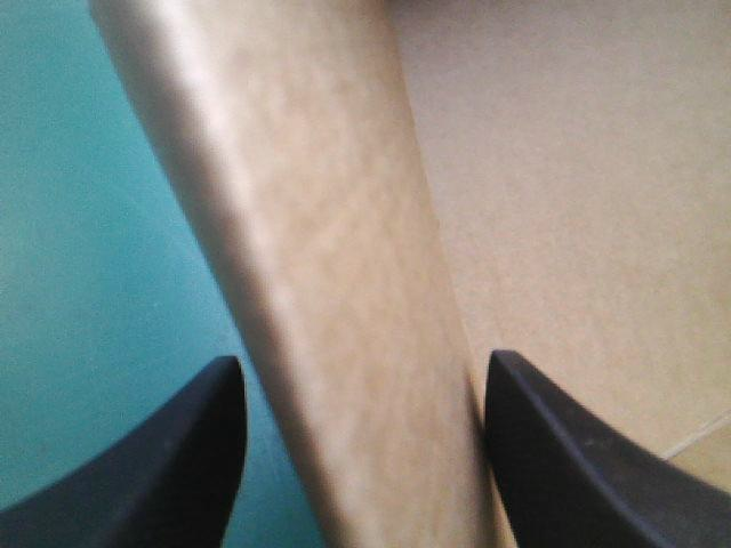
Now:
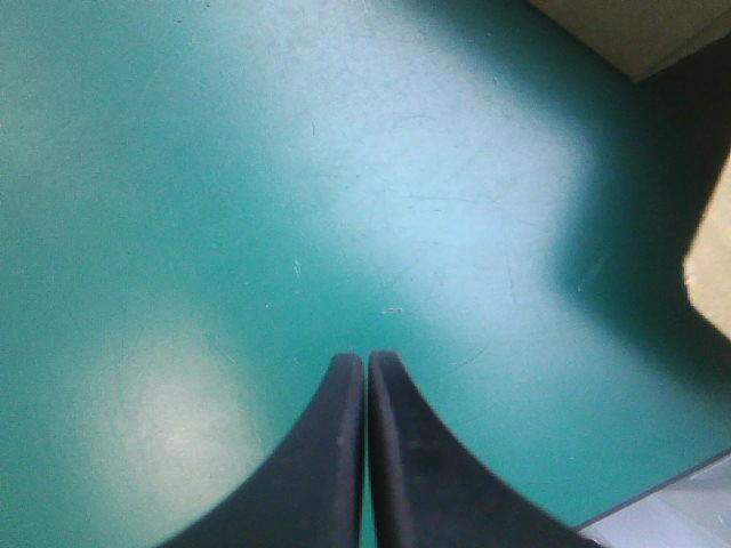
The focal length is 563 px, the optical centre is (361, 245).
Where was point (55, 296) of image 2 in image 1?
out of view
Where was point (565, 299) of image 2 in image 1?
out of view
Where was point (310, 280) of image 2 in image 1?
out of view
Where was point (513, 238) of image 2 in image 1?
out of view
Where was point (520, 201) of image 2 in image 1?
out of view
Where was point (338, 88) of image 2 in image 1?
out of view
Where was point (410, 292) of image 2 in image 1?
out of view
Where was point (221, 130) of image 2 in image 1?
out of view
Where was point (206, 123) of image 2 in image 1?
out of view
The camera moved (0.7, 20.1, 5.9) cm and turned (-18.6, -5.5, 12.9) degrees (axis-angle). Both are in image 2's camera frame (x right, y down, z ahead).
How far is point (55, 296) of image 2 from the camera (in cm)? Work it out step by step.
Same point in image 1: out of view, so can't triangulate
Estimated depth ≈ 28.1 cm
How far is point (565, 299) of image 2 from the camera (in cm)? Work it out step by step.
Same point in image 1: out of view, so can't triangulate
Estimated depth ≈ 27.5 cm
